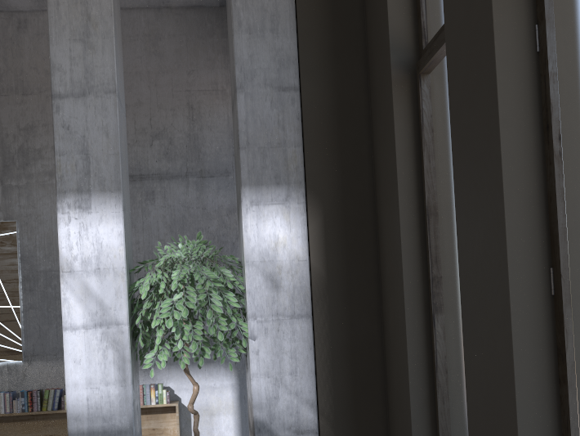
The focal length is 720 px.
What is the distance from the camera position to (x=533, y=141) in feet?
9.22

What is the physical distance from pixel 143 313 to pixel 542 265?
257 cm

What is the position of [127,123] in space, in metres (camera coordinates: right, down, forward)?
(-1.78, -1.02, 7.97)

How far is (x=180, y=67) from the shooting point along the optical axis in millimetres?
8146

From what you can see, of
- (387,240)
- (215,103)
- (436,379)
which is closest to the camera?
(436,379)

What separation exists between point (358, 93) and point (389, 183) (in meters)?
0.73

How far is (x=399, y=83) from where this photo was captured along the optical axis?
4245 mm

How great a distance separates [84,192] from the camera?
4.43 m

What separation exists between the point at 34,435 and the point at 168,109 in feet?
12.6

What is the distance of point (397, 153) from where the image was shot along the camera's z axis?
13.7 ft

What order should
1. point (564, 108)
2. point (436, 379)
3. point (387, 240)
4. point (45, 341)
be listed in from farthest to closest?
point (45, 341) > point (387, 240) > point (436, 379) > point (564, 108)

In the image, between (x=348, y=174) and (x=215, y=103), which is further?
(x=215, y=103)

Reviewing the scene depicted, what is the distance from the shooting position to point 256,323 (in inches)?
175

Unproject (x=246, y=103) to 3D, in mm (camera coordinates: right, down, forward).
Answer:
(-279, -711, 4641)

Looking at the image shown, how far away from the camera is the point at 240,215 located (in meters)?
4.69

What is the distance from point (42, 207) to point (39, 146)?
2.19 feet

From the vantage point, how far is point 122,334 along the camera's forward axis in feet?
14.2

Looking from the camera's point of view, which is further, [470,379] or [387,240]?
[387,240]

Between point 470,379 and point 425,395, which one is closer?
point 470,379

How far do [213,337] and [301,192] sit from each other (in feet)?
3.89

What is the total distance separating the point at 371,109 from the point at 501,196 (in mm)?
2042

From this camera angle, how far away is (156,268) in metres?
4.42

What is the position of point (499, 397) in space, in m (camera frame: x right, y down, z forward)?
(0.82, 0.70, 2.79)
